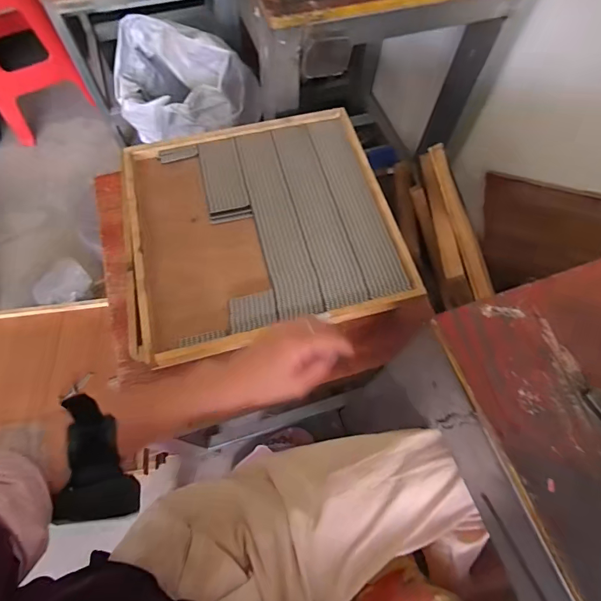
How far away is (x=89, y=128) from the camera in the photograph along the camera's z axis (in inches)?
57.36

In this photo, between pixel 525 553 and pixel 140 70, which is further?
pixel 140 70

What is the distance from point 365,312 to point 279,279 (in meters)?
0.135

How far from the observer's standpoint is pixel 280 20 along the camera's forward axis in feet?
1.903

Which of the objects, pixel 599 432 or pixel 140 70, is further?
pixel 140 70

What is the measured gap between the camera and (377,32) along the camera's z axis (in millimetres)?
1208

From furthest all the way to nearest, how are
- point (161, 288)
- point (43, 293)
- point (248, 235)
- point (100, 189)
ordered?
point (43, 293) → point (100, 189) → point (248, 235) → point (161, 288)

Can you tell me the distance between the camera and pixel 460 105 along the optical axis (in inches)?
34.84

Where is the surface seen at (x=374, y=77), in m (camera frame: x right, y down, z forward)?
(0.258, -0.777, 1.318)

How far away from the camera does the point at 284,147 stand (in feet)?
2.206

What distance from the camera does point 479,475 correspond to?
1.250 feet

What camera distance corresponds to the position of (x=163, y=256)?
0.575 m

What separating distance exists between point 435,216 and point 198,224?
0.434 metres

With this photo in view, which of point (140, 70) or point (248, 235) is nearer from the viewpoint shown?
point (248, 235)

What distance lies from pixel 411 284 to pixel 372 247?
83mm

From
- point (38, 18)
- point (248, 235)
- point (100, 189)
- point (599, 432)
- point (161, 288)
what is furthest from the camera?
point (38, 18)

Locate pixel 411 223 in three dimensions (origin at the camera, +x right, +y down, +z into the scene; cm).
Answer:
(23.3, -16.2, 79.4)

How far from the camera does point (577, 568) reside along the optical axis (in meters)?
0.290

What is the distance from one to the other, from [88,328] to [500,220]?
3.305 ft

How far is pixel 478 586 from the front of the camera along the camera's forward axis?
60.6cm

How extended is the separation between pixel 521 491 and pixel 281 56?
2.216 feet

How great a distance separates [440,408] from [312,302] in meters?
0.220

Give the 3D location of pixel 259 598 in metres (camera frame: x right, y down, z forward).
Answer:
(-0.041, 0.298, 0.379)
